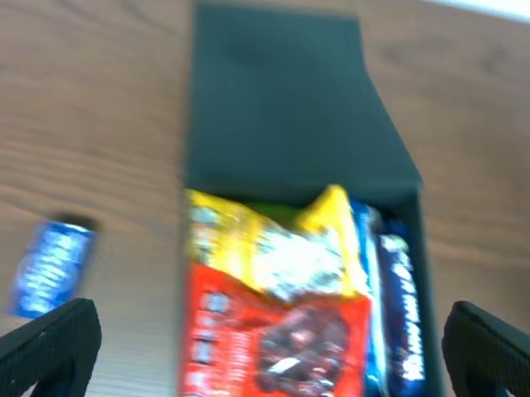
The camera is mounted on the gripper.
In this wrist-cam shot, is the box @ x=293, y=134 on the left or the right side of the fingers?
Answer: Pretty sure it's right.
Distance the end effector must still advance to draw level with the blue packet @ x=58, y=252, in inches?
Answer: It's 7 inches.
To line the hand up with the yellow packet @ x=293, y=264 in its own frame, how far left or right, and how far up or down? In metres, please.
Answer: Move 0.02 metres to the right and 0.12 metres down.
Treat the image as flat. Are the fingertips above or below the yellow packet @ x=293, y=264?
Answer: In the image, the fingertips are below the yellow packet @ x=293, y=264.
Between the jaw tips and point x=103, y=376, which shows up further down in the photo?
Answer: Point x=103, y=376 is further down in the photo.
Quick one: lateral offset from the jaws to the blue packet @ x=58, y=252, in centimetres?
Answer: Looks like 17 centimetres to the left.
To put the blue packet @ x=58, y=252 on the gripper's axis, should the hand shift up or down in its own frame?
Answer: In gripper coordinates, the vertical direction toward the blue packet @ x=58, y=252 is down.
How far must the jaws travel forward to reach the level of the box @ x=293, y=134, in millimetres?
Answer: The box @ x=293, y=134: 255 millimetres.
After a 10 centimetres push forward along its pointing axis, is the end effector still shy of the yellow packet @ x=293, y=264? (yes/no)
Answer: yes
